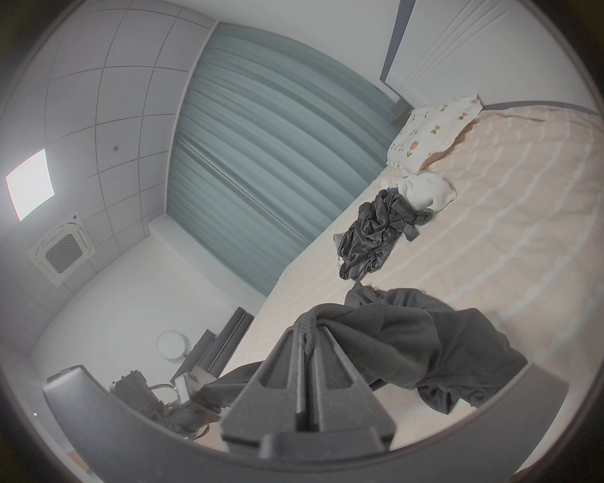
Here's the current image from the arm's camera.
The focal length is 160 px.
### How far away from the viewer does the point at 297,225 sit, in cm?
approximately 199.1 cm

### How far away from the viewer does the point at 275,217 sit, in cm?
approximately 200.9 cm

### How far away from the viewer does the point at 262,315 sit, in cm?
approximately 125.6 cm

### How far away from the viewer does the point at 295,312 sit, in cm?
approximately 74.5 cm

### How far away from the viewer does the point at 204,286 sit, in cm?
approximately 272.6 cm

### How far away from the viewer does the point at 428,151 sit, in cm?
approximately 46.4 cm

